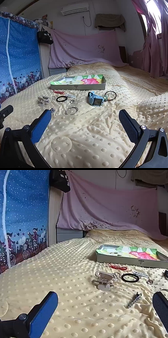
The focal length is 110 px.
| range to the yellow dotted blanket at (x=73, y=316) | 196 mm |
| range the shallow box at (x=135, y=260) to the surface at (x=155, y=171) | 2100 mm |
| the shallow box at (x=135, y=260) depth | 411 mm |
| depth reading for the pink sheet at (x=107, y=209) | 1797 mm |
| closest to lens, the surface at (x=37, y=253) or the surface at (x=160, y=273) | The surface at (x=160, y=273) |
